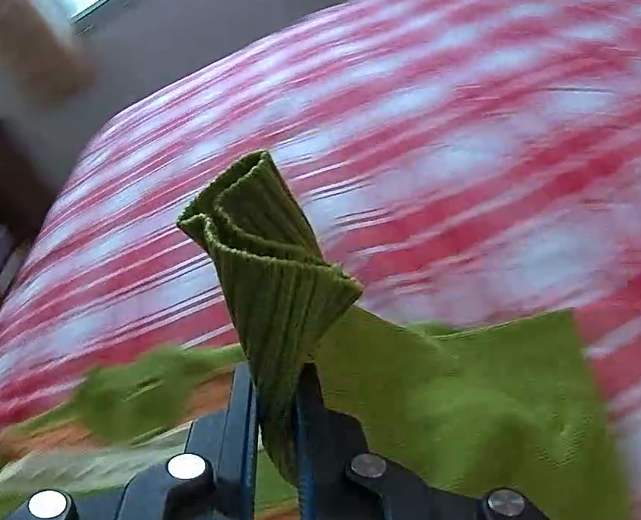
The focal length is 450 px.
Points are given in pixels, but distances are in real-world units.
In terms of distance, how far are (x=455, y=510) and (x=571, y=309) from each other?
0.865ft

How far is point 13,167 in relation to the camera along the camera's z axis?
6.002 ft

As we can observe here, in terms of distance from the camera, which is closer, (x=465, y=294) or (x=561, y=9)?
(x=465, y=294)

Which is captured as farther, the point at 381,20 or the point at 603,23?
the point at 381,20

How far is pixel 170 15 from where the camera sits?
172.3 centimetres

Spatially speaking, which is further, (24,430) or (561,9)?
(561,9)

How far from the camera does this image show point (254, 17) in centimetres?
179.5

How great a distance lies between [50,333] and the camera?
0.509 metres

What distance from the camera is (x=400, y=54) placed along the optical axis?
71.0 cm

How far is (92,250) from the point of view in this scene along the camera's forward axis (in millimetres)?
628

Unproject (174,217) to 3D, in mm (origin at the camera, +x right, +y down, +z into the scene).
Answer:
(-201, -60, 604)

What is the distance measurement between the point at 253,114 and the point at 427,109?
331 millimetres

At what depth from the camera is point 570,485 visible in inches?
7.73

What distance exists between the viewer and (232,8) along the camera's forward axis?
5.755 feet

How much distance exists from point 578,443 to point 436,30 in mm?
742

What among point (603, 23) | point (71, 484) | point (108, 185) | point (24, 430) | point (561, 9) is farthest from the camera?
point (108, 185)

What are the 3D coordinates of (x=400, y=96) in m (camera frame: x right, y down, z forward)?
(0.114, -0.225, 0.595)

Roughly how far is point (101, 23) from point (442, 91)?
71.90 inches

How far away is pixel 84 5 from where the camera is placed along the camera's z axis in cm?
167.2

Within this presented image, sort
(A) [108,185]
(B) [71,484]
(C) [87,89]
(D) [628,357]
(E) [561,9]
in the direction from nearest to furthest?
(D) [628,357], (B) [71,484], (E) [561,9], (A) [108,185], (C) [87,89]

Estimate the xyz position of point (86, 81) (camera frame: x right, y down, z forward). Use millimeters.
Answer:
(-1081, -850, 1810)

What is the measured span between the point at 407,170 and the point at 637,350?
30.0 centimetres

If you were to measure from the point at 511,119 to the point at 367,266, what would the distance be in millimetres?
251
